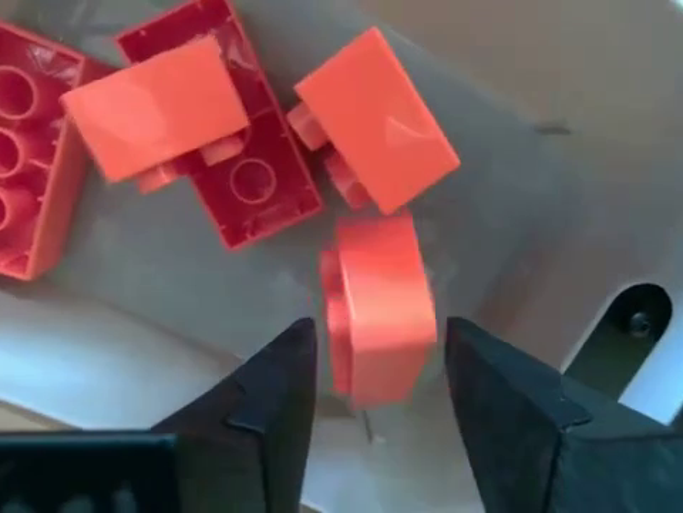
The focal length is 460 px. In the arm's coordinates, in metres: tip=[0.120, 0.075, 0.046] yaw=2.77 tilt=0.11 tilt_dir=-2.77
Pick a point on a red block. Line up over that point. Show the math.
Red block: pixel (2, 163)
Where the gripper would land: (386, 337)
Offset right in the picture ~ -0.100 m
Offset up in the picture ~ 0.038 m
Picture right, in the arm's axes = (cos(yaw), sin(yaw)) = (cos(2.77), sin(2.77)) = (-0.932, 0.363)
Picture up, in the arm's axes = (-sin(yaw), cos(yaw)) = (-0.363, -0.932)
Move = offset right * picture right + offset up * picture up = -0.100 * (-0.932, 0.363) + 0.038 * (-0.363, -0.932) = (0.079, -0.072) m
Target = tip + move = (0.120, 0.075) + (0.079, -0.072) = (0.199, 0.003) m
Distance to move = sqrt(0.079**2 + (-0.072)**2) = 0.107 m
Lined up before moving (within 0.02 m)? 0.107 >= 0.02, so no
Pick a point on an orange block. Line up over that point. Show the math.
Orange block: pixel (160, 109)
Where the gripper would land: (386, 337)
Offset right in the picture ~ -0.047 m
Offset up in the picture ~ 0.051 m
Picture right, in the arm's axes = (cos(yaw), sin(yaw)) = (cos(2.77), sin(2.77)) = (-0.932, 0.363)
Picture up, in the arm's axes = (-sin(yaw), cos(yaw)) = (-0.363, -0.932)
Move = offset right * picture right + offset up * picture up = -0.047 * (-0.932, 0.363) + 0.051 * (-0.363, -0.932) = (0.025, -0.065) m
Target = tip + move = (0.120, 0.075) + (0.025, -0.065) = (0.145, 0.010) m
Distance to move = sqrt(0.025**2 + (-0.065)**2) = 0.070 m
Lined up before moving (within 0.02 m)? 0.070 >= 0.02, so no
